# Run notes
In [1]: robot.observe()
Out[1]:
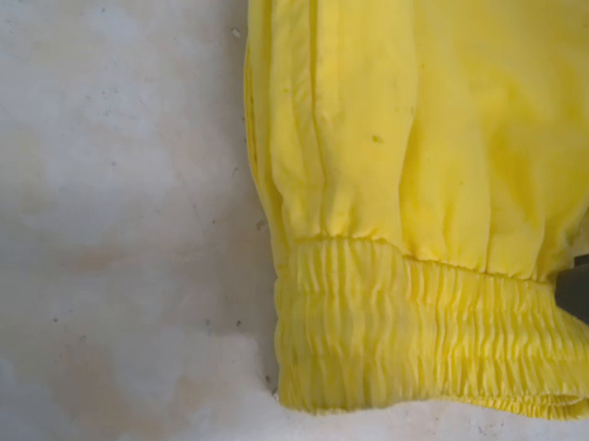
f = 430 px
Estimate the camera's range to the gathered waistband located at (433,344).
16.1 cm.

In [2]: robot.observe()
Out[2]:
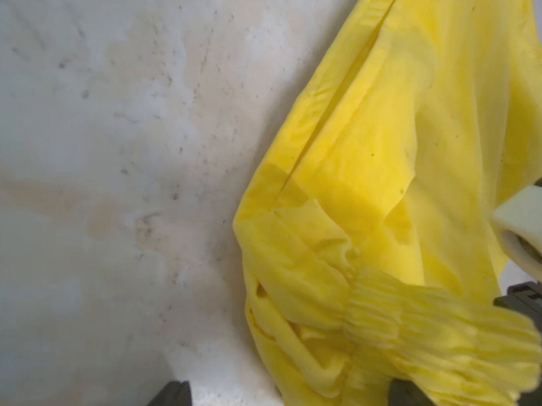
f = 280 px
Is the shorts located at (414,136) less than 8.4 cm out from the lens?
No.

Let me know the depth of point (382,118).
14.2 cm.

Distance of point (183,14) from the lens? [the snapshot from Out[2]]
10.2 cm.

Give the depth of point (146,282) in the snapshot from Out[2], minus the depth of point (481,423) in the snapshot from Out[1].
-11.7 cm.

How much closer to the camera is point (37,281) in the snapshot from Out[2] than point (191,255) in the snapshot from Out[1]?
8.8 cm.

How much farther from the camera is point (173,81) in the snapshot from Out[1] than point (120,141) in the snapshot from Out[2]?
8.2 cm.

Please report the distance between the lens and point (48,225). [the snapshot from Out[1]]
14.6 cm.

